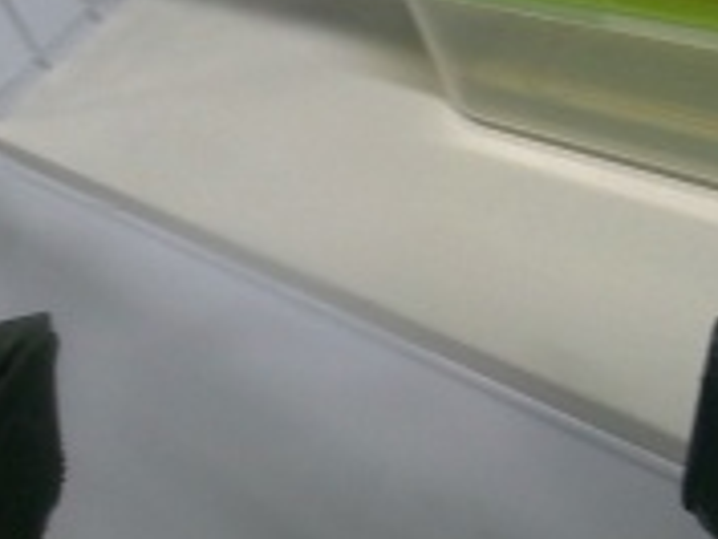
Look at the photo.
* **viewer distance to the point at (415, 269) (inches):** 7.7
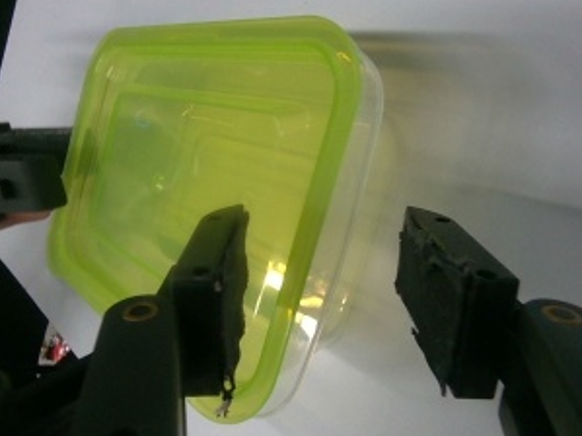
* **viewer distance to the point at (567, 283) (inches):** 4.3
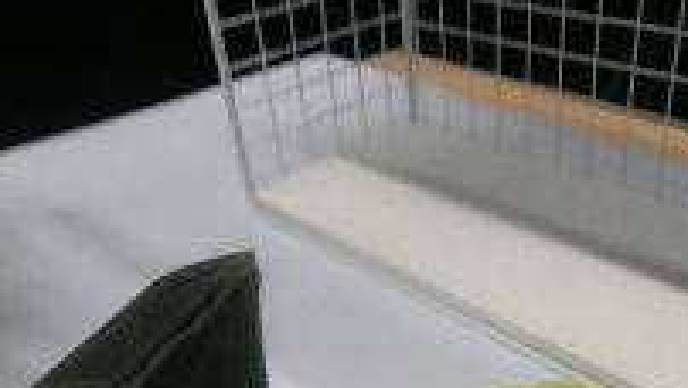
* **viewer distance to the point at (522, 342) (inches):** 13.7
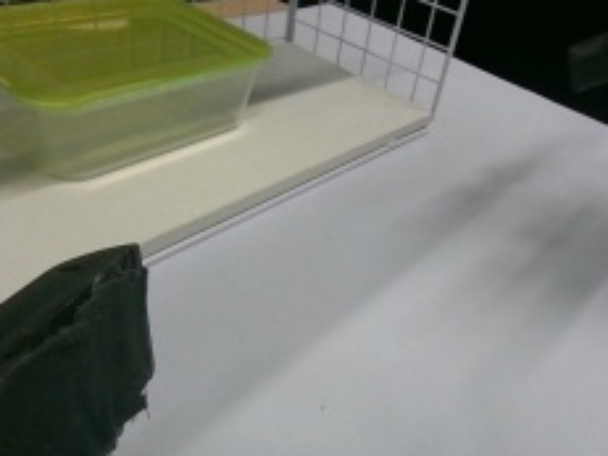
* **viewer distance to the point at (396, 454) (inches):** 8.3
